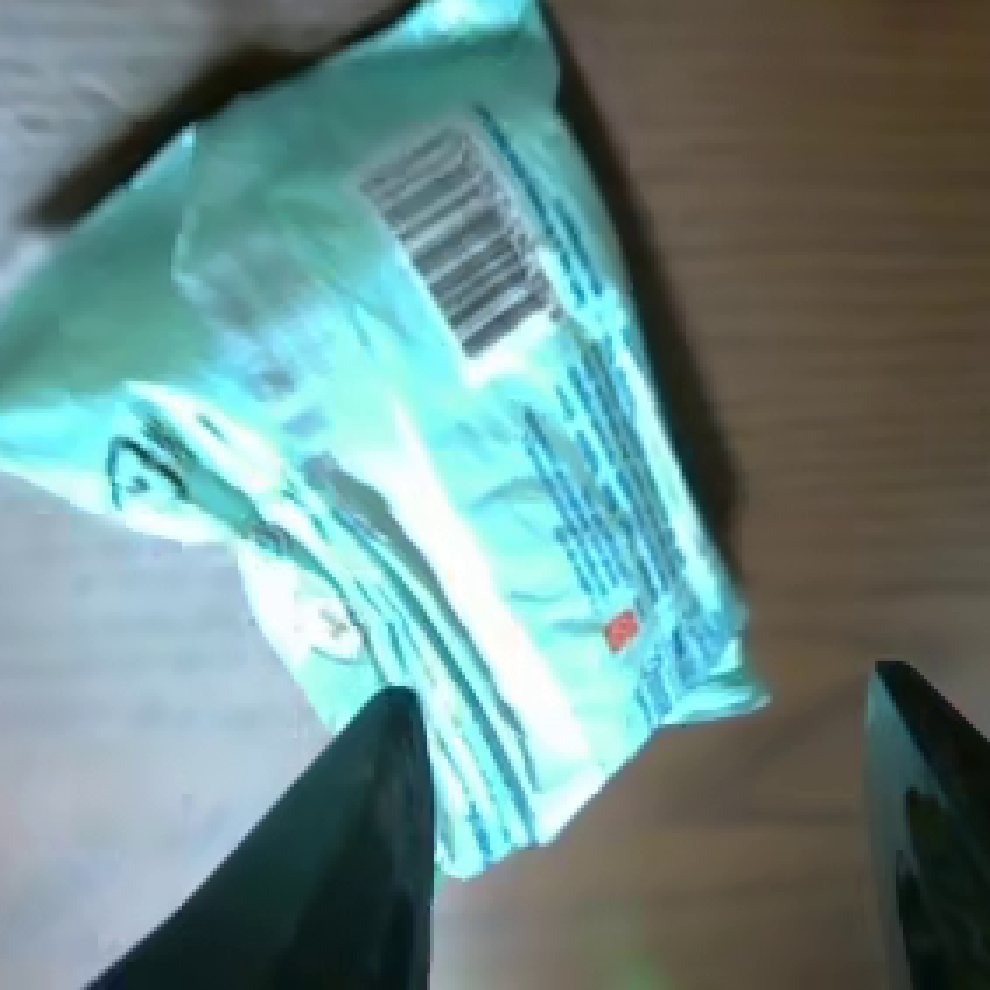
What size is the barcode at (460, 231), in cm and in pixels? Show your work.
Physical size ≈ 2.4 cm
Opposite edges: (410, 149), (520, 328)
Size in the image = √((520 − 410)² + (328 − 149)²) = 210 px
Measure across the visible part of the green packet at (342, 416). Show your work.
Physical size ≈ 10.5 cm
Opposite edges: (186, 134), (565, 820)
Size in the image = √((565 − 186)² + (820 − 134)²) = 784 px
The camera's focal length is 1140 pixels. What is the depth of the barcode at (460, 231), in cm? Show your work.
Distance from the camera = focal length × physical size / size in the image = 1140 × 2.4 / 210 = 13.0 cm
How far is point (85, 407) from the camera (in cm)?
11.9
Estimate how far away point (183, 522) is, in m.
0.12
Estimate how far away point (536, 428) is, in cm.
14.2
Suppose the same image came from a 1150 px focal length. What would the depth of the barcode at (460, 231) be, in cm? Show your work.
Distance from the camera = focal length × physical size / size in the image = 1150 × 2.4 / 210 = 13.1 cm
